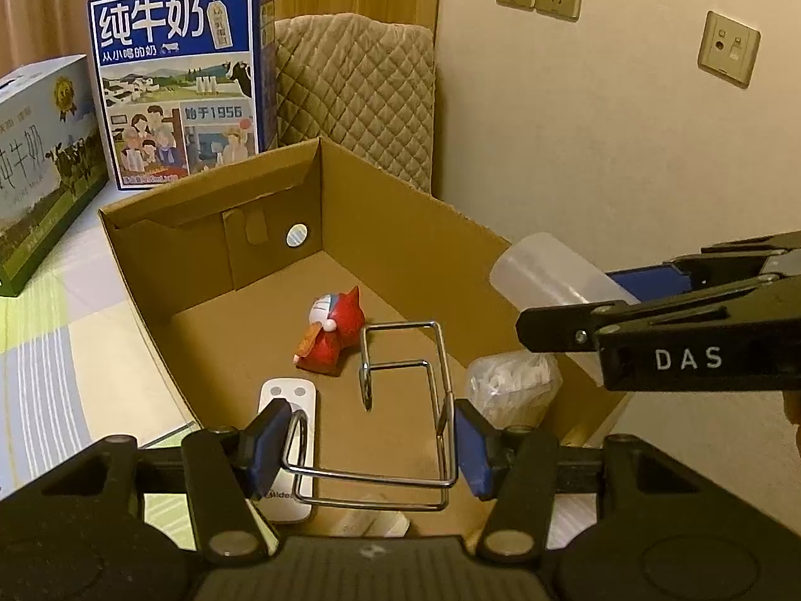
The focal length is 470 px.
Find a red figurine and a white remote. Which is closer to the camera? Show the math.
Red figurine: at (337, 318), depth ≈ 35.7 cm
White remote: at (281, 509), depth ≈ 26.7 cm
Comparison: 26.7 < 35.7
Closer to the camera: white remote
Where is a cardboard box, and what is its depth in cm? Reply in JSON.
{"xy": [4, 170], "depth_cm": 37.1}
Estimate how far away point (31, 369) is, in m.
0.345
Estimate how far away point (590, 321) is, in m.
0.155
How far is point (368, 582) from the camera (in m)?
0.053
